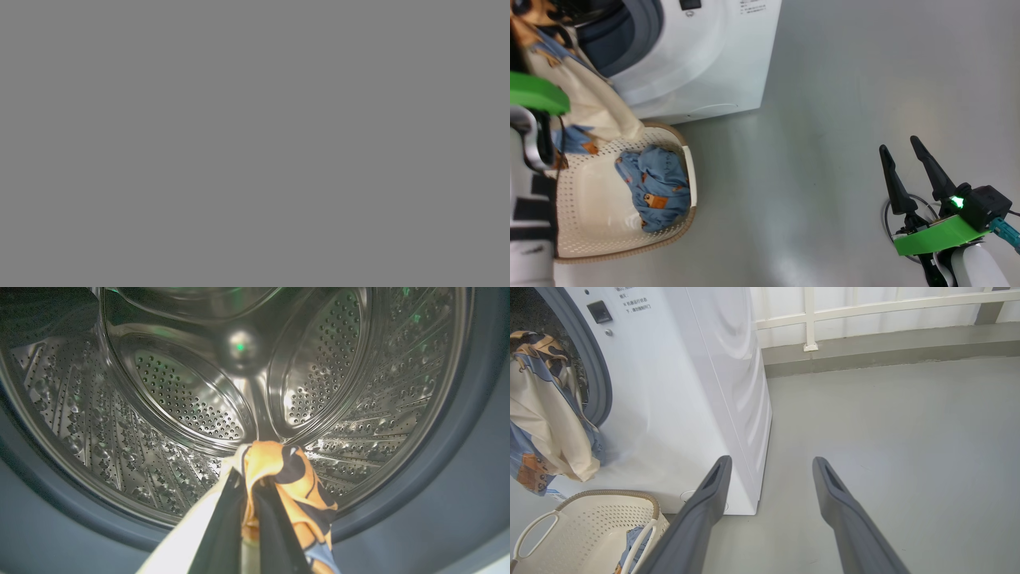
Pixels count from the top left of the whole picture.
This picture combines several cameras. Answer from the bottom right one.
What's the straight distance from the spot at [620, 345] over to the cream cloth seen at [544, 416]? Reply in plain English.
Straight-line distance, the spot at [620, 345] to the cream cloth seen at [544, 416]: 15.8 centimeters.
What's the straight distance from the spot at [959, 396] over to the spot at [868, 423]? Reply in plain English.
Straight-line distance, the spot at [959, 396] to the spot at [868, 423]: 34.6 centimeters.
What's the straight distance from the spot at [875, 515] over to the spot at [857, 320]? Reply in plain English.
Straight-line distance, the spot at [875, 515] to the spot at [857, 320]: 93.8 centimeters.
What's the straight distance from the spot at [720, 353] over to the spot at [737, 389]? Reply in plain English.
Straight-line distance, the spot at [720, 353] to the spot at [737, 389]: 8.7 centimeters.
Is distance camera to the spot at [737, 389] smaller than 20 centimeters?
no
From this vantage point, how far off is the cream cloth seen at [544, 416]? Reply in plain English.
The cream cloth seen at [544, 416] appears at a camera distance of 27.6 centimeters.
